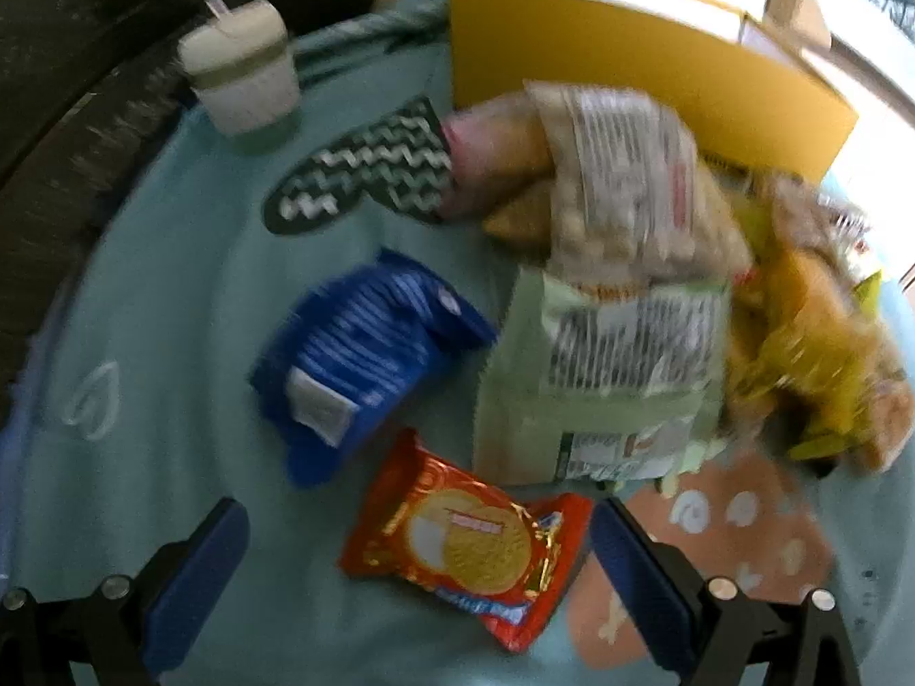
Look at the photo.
A point further along the ray from the blue packet seen at [381, 327] past the pale green packet seen at [593, 388] lies on which side of the pale green packet seen at [593, 388], left or right?

right

If a sheet slid horizontally across the camera's lens and covered the pale green packet seen at [593, 388] before the red foil biscuit packet seen at [442, 530], which side did it come in from, left or right?

right

If the robot collected items in top-down order as shown in the photo, which of the blue packet seen at [381, 327] or the red foil biscuit packet seen at [442, 530] would be collected earlier?

the blue packet

